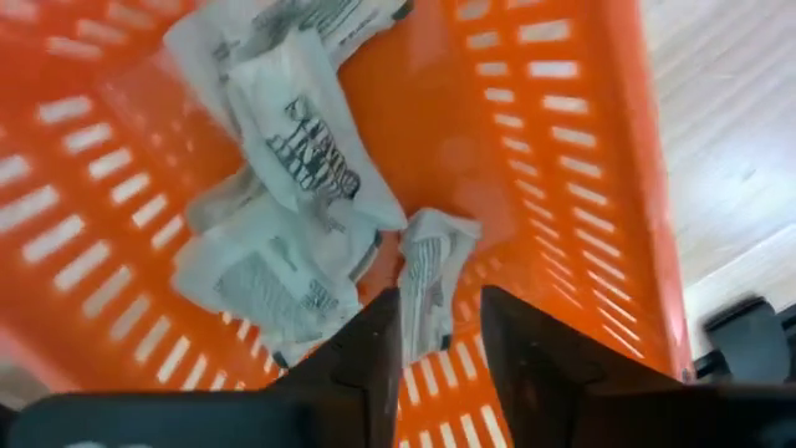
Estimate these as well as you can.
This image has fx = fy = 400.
**Question:** how do i move the hand so it points straight at the orange basket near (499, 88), left/right and up/down
Roughly is fine.
**Answer:** Right 14 mm, up 54 mm

**Question:** would 20 mm of forward travel leave the gripper short of the orange basket
**Answer:** No

